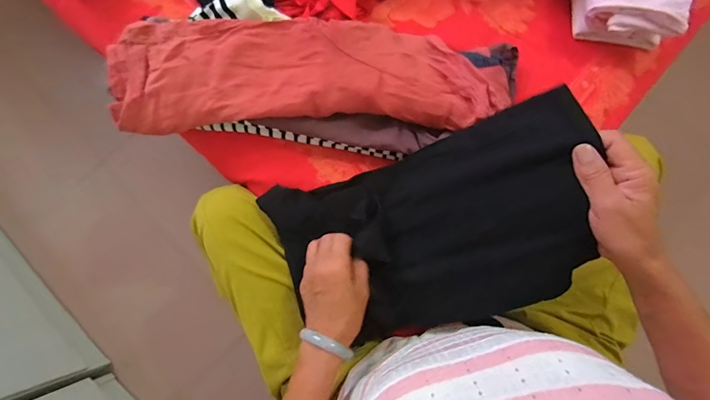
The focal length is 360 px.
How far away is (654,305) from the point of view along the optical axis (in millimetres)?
337

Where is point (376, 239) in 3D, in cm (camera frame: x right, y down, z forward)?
(2.7, 5.1, 46.1)

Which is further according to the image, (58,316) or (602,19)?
(58,316)

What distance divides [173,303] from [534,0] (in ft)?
3.384

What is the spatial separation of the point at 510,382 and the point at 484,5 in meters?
0.548

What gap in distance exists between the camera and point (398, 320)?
456 mm

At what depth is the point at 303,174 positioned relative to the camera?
1.644 ft

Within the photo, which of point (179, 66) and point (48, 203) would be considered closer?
point (179, 66)

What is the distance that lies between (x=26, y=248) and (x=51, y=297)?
14.6cm

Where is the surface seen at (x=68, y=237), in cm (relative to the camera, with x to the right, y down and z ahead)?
(-69.6, 9.2, 87.7)

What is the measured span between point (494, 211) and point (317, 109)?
0.820 ft

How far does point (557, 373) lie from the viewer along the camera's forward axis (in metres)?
0.256

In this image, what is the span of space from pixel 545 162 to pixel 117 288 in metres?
0.984

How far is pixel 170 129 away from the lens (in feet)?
1.609

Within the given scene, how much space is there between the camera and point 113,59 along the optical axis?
1.569 ft

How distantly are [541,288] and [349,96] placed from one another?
0.318 meters

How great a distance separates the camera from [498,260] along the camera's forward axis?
1.421 feet

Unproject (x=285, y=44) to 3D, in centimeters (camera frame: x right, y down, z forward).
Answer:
(-8.7, -19.4, 44.8)

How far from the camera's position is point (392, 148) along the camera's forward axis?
0.485 m

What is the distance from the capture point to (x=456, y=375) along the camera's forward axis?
0.274 m

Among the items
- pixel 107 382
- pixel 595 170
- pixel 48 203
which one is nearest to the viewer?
pixel 595 170

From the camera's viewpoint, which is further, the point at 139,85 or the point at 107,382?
the point at 107,382

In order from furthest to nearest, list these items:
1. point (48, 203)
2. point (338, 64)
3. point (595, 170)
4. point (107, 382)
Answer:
1. point (48, 203)
2. point (107, 382)
3. point (338, 64)
4. point (595, 170)
